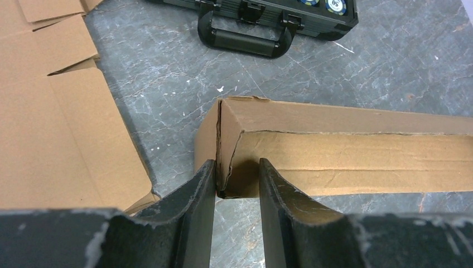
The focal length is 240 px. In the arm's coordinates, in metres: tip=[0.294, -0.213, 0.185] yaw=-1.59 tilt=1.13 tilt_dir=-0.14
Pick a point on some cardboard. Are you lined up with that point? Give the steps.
Cardboard: at (342, 150)
Where the gripper would land, going straight down: (237, 164)
Gap right in the picture ≈ 0.069 m
Gap up in the picture ≈ 0.009 m
Picture right, in the arm's axes = (cos(yaw), sin(yaw)) = (cos(-1.59), sin(-1.59)) = (-0.019, -1.000)
Picture up, in the arm's axes = (-sin(yaw), cos(yaw)) = (1.000, -0.019)
Move = gap right × picture right + gap up × picture up = 0.069 × (-0.019, -1.000) + 0.009 × (1.000, -0.019) = (0.008, -0.069) m
Target = tip + move = (0.294, -0.213) + (0.008, -0.069) = (0.302, -0.282) m
Distance to move = √(0.008² + (-0.069)²) = 0.069 m
Lined up (within 0.02 m)? 0.069 ≥ 0.02, so no
